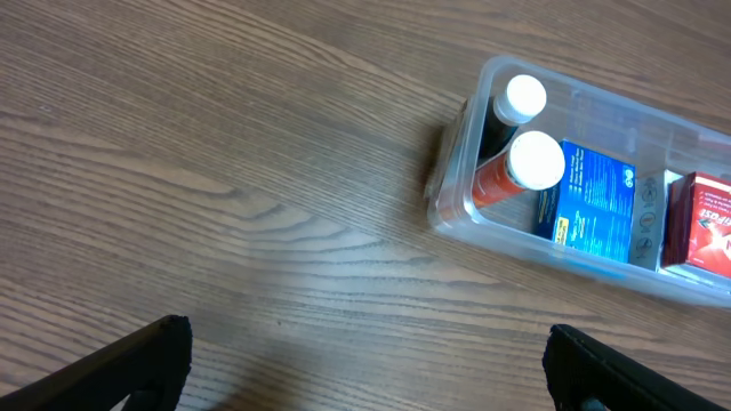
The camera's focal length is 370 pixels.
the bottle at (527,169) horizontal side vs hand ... right
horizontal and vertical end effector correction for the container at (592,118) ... 188 mm to the right / 3 mm up
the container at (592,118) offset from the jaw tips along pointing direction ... 238 mm
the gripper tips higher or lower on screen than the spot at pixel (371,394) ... higher
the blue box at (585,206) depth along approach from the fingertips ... 230 mm
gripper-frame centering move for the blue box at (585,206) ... 197 mm to the right / 74 mm down
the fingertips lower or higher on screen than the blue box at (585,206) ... lower
